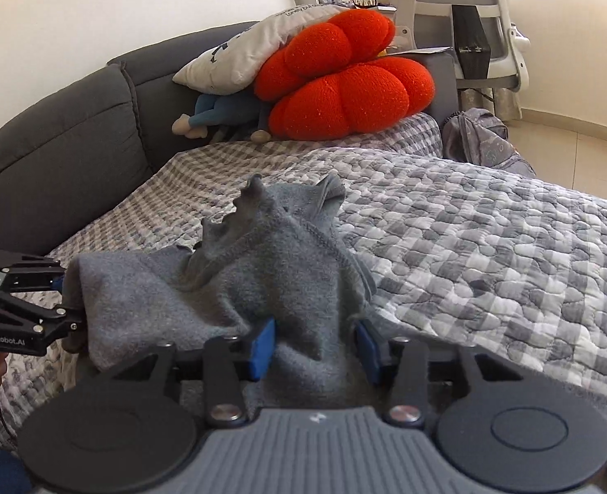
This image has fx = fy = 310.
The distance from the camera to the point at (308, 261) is 15.4 centimetres.
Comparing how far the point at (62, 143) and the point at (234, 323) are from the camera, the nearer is the point at (234, 323).
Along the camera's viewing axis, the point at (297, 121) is 53.1 centimetres out.
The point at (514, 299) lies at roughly 15.5 centimetres from the camera.
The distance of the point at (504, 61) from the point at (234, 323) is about 111.9 centimetres.
